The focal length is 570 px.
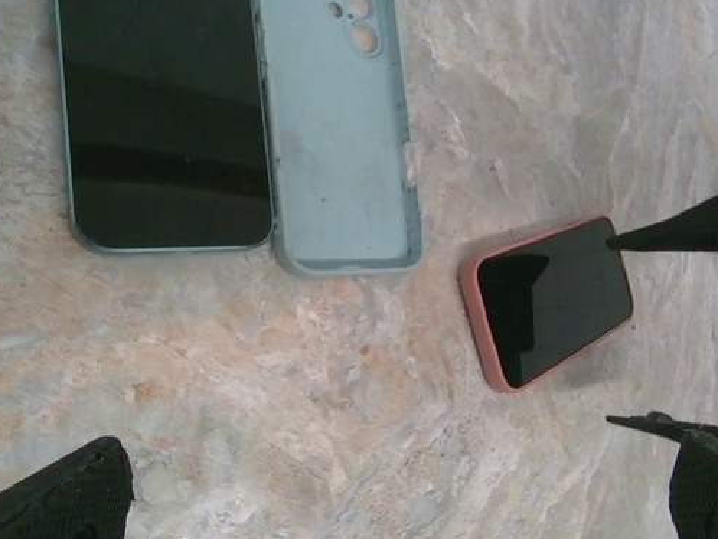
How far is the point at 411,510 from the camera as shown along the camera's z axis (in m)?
0.249

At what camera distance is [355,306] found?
24.9 centimetres

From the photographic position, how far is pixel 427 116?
29.5 cm

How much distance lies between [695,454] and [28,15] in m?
0.225

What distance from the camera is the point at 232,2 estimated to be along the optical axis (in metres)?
0.226

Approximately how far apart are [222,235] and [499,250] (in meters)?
0.150

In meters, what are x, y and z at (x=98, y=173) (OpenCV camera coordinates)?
(-0.085, -0.031, 0.189)

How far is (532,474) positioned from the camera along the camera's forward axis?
0.298 metres

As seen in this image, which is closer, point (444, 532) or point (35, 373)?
point (35, 373)

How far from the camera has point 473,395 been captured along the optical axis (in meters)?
0.281

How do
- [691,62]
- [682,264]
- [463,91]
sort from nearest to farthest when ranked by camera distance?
[463,91] < [682,264] < [691,62]

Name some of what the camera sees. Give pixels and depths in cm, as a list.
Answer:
- bare phone (157, 81): 20.4 cm

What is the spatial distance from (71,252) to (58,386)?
0.043 meters

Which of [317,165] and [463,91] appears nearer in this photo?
[317,165]

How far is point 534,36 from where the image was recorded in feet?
1.199

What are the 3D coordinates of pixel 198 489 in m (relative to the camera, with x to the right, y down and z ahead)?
(-0.055, 0.076, 0.199)

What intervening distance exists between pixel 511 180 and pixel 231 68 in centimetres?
17.6

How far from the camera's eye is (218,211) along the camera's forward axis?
0.211 metres
